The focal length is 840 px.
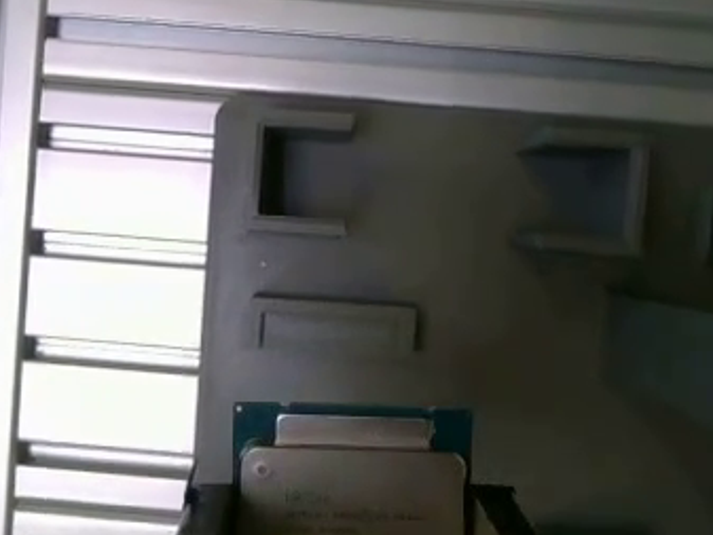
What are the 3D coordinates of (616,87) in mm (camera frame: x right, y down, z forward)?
(94, -66, 312)

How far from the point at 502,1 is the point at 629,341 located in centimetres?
12.9

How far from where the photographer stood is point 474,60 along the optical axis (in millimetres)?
308

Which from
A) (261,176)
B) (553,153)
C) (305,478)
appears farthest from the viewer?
(553,153)

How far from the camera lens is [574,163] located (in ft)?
1.003

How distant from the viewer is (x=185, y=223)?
0.304 metres

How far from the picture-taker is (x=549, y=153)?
0.977 ft

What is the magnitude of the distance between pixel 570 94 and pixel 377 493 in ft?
0.656

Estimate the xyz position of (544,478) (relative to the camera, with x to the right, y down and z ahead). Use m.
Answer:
(0.068, 0.077, 0.312)

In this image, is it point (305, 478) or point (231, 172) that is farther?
point (231, 172)

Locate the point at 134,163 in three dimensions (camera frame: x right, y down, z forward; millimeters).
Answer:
(-82, -38, 302)

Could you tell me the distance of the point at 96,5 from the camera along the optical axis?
298 mm

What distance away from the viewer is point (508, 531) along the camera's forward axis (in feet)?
0.468

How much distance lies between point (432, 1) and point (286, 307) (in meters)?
0.123

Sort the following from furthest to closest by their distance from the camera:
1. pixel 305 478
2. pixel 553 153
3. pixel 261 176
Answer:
pixel 553 153, pixel 261 176, pixel 305 478

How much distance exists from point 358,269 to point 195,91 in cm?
8.8

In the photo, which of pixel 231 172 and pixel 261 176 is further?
pixel 231 172

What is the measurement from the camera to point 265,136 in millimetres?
266

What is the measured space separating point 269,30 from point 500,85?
86 mm

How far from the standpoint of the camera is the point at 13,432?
305mm

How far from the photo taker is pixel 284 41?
0.996 feet

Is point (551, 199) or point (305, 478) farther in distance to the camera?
point (551, 199)

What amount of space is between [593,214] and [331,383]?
110 mm
